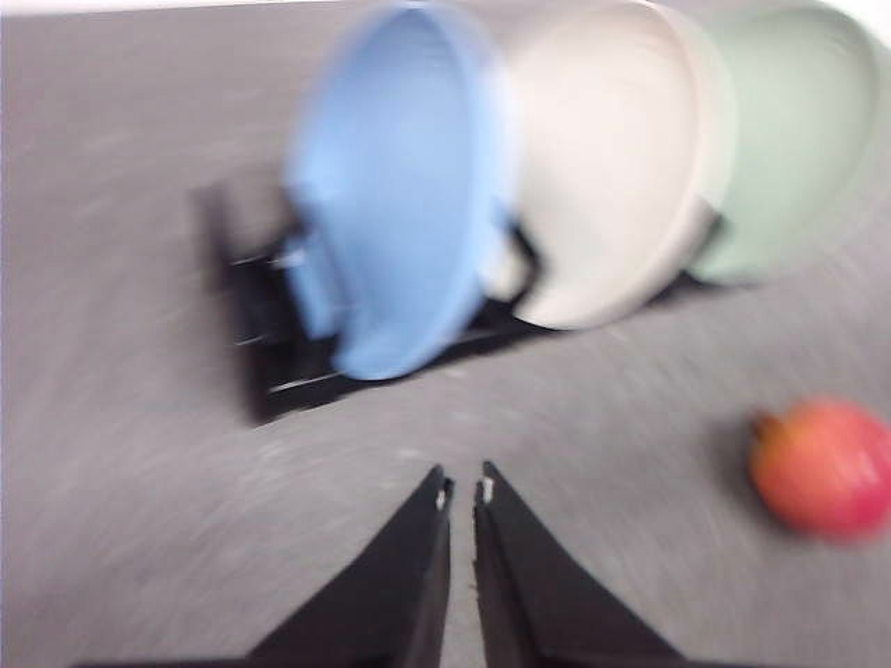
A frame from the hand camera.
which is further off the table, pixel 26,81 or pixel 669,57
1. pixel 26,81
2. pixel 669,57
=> 2
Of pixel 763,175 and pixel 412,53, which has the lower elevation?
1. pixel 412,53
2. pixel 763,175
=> 2
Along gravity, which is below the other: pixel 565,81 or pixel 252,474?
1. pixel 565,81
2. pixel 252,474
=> 2
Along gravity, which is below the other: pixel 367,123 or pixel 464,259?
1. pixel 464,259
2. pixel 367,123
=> 2
